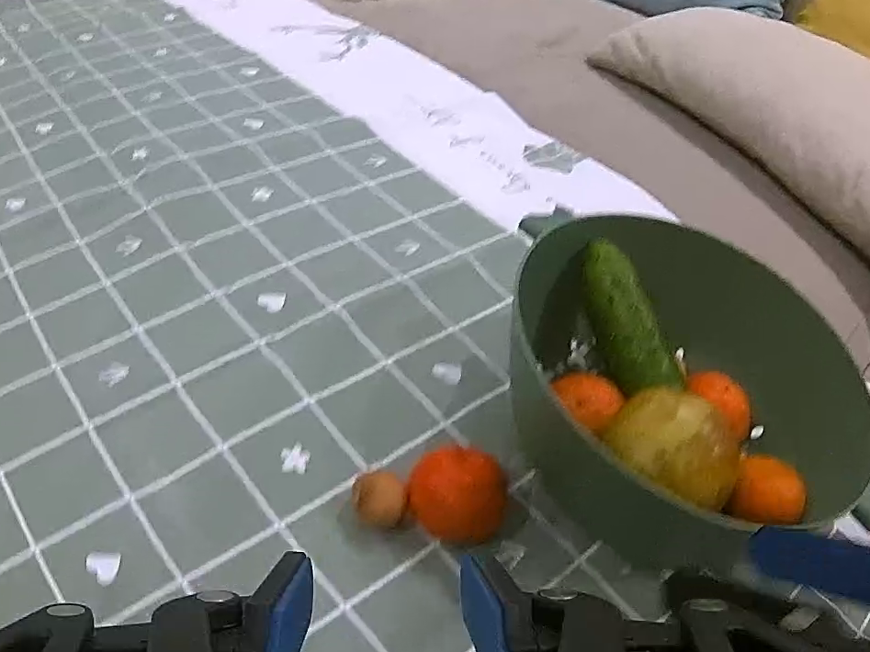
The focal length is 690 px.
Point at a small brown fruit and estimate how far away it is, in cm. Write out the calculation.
Location: (378, 499)
Opposite edges: (379, 470), (379, 530)
Span in pixels = 530 - 470 = 60 px
True span ≈ 2.5 cm
Distance = focal length * true span / span in pixels = 690 * 2.5 / 60 = 28.8 cm
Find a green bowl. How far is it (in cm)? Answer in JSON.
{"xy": [749, 287], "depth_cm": 34.5}
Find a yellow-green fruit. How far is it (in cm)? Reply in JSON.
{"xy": [675, 448], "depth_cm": 24.6}
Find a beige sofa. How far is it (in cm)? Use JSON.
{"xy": [565, 30], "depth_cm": 74.0}
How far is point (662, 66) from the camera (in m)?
0.60
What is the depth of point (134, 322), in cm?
35.5
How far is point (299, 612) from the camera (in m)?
0.12
